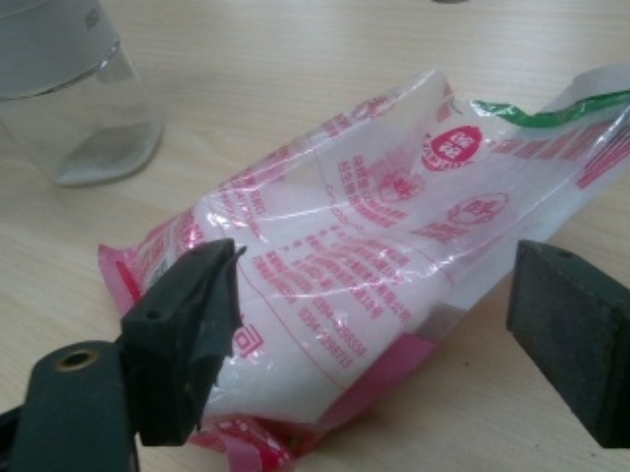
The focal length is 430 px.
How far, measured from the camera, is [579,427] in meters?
0.14

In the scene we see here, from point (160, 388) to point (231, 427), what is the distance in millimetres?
67

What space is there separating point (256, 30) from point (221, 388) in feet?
1.24

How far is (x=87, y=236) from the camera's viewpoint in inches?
9.84

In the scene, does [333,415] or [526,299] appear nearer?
[526,299]

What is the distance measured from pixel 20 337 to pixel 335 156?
0.573ft

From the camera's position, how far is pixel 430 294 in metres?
0.12

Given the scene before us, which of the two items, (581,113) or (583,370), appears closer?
(583,370)

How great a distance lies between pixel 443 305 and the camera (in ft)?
0.39

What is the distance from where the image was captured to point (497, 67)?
0.29m

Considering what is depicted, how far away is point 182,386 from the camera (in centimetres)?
6.9

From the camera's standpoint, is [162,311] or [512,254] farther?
[512,254]

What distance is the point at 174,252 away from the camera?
0.16 m

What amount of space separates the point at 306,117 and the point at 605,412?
0.26 metres

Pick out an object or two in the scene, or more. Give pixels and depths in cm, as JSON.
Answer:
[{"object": "pink-printed bag", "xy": [380, 236], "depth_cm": 13.7}]

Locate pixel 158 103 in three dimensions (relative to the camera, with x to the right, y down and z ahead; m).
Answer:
(-0.122, -0.104, 0.340)

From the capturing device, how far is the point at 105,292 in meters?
0.22

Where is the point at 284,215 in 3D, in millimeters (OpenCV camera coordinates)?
(-11, -8, 158)
